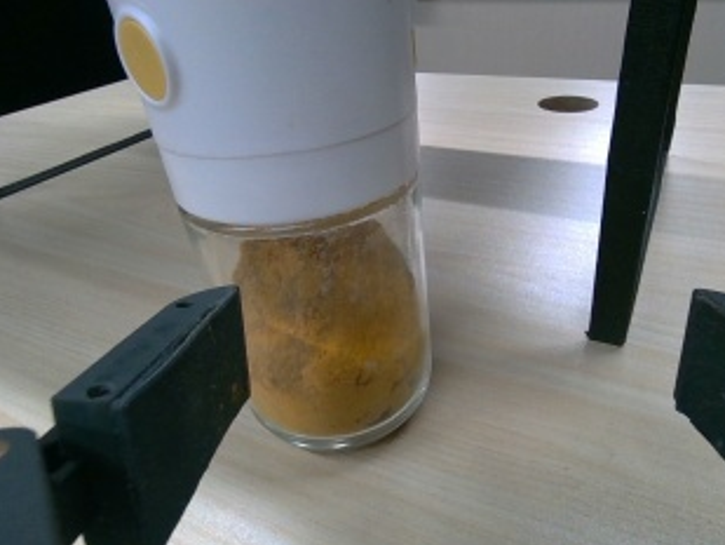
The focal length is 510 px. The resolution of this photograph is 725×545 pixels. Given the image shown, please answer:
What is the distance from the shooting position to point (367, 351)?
165mm

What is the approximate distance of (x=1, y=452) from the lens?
0.06 m

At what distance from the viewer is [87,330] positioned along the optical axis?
0.27 meters

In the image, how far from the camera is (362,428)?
0.18m

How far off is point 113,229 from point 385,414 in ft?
0.89

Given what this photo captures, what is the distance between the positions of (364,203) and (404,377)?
0.07 metres

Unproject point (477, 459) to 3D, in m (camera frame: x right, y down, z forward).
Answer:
(0.041, 0.067, 0.180)

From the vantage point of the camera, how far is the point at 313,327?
0.15 meters

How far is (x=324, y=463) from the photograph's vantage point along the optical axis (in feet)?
0.61

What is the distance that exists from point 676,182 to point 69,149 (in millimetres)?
562

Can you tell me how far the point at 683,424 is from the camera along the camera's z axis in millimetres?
179

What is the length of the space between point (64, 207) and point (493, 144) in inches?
13.70

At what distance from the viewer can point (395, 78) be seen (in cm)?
13.3

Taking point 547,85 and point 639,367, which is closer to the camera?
point 639,367

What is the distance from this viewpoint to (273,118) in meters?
0.12

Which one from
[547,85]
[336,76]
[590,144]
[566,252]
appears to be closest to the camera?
[336,76]

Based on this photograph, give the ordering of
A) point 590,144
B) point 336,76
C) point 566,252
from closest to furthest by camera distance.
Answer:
point 336,76, point 566,252, point 590,144

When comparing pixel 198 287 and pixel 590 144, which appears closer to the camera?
pixel 198 287

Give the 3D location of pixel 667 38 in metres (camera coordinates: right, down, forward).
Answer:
(0.088, -0.068, 0.139)

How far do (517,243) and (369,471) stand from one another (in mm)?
173

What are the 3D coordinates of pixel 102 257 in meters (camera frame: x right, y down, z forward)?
(-0.162, -0.009, 0.336)

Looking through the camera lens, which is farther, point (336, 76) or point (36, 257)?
point (36, 257)
